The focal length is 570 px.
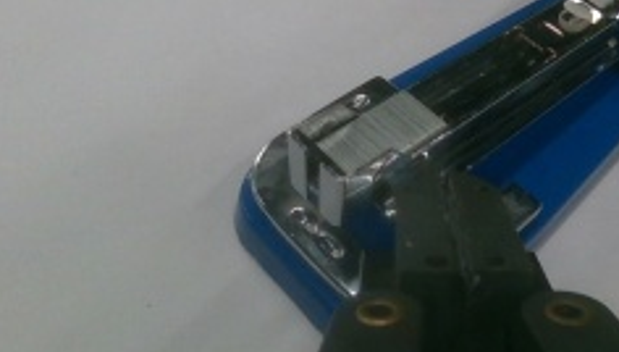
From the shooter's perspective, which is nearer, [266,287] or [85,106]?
[266,287]

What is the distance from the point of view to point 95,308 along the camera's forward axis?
0.415 feet

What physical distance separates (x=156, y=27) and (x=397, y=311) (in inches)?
5.53

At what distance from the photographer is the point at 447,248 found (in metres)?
0.079

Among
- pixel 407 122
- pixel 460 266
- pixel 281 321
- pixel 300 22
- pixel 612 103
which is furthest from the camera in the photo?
pixel 300 22

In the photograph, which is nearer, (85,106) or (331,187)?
(331,187)

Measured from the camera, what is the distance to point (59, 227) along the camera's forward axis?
0.139m

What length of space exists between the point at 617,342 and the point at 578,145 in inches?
3.40

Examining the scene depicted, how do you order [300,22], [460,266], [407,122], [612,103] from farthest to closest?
[300,22] → [612,103] → [407,122] → [460,266]

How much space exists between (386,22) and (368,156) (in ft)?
0.325

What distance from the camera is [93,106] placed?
0.532 feet

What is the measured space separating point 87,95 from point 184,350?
0.264 ft

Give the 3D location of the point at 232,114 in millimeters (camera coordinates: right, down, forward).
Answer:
(-20, -17, 160)

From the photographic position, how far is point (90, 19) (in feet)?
0.605

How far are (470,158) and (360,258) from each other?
34mm

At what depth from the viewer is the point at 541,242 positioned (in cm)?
13.1

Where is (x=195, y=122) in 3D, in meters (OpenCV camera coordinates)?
(-0.030, -0.014, 0.158)

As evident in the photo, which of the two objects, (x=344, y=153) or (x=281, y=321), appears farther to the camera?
(x=281, y=321)

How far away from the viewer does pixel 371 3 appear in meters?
0.188

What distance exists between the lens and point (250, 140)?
0.154 metres

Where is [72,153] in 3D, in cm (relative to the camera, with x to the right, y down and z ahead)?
(-5.9, -0.6, 15.2)

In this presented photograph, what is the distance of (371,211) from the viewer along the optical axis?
0.091 metres

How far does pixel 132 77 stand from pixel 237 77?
0.096 ft
